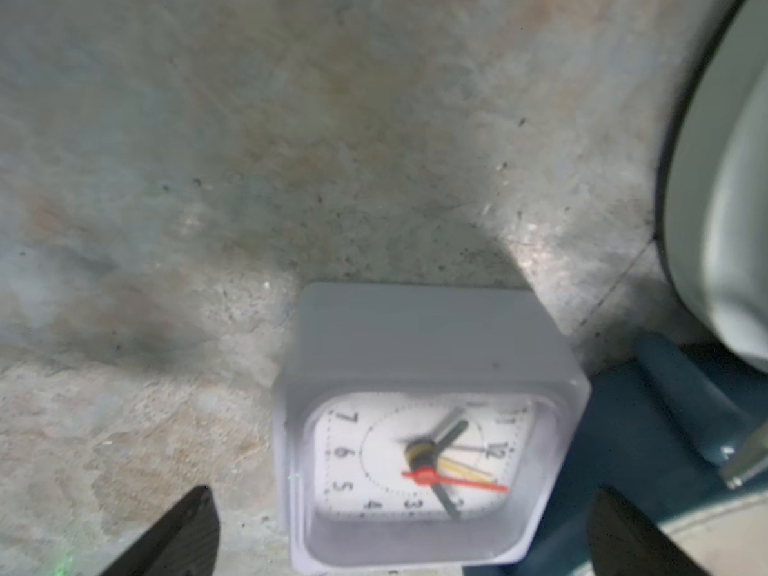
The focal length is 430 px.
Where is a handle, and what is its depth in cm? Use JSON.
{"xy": [709, 420], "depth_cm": 9.6}
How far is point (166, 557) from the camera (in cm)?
7.3
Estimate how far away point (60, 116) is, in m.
0.080
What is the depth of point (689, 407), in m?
0.100
